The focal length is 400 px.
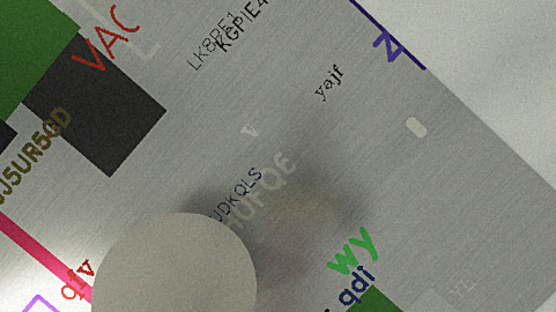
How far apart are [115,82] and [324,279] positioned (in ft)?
0.471

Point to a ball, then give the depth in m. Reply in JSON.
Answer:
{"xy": [175, 289], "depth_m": 0.143}

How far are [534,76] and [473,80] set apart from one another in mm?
30

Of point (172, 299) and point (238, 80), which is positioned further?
point (238, 80)

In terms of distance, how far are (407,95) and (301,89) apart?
5.2cm

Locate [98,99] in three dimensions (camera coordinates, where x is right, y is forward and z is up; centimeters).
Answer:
(-8.8, 20.3, 2.8)

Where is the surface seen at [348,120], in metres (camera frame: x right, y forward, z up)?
(0.035, 0.193, 0.017)

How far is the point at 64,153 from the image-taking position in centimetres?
20.7

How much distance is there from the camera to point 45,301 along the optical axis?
216 mm

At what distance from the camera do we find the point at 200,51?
196 millimetres

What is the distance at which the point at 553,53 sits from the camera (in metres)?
0.183

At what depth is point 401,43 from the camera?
0.188 m

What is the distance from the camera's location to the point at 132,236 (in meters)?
0.159

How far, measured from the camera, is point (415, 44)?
18.8 centimetres

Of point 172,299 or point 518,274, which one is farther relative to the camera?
point 518,274

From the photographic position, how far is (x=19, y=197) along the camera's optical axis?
0.211m

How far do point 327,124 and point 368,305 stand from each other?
0.316ft
